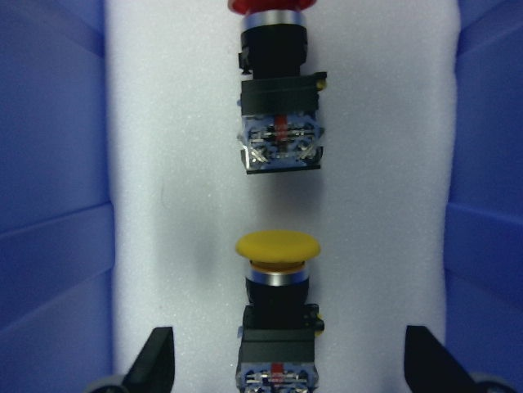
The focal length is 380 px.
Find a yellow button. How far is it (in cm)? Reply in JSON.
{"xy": [279, 246], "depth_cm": 17.4}
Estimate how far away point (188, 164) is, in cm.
18.9
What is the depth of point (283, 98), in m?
0.154
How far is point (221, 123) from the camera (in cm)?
18.7
